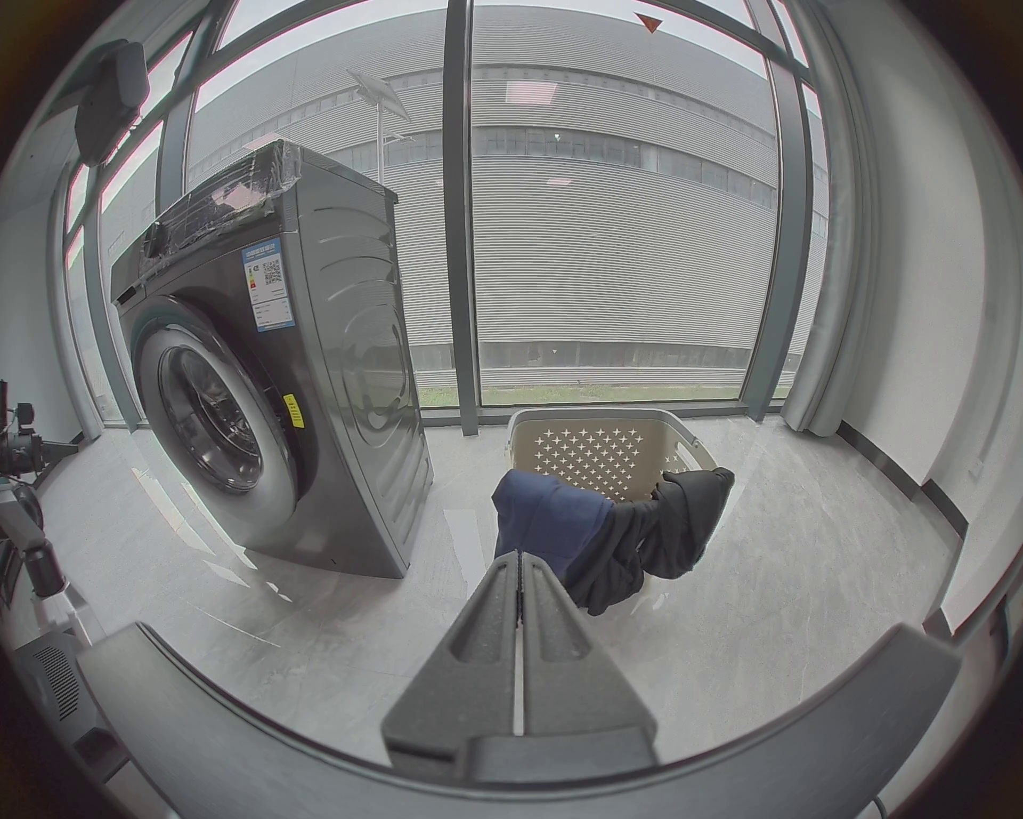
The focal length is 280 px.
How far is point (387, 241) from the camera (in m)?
0.512
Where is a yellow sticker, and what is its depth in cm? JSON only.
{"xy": [289, 399], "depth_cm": 33.1}
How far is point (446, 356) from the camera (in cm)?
111.7
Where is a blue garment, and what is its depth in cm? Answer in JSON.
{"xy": [549, 519], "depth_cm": 35.9}
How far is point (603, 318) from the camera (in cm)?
108.8
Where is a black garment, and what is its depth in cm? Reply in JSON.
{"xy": [658, 536], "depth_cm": 40.5}
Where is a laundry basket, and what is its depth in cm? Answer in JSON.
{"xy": [616, 453], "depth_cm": 64.9}
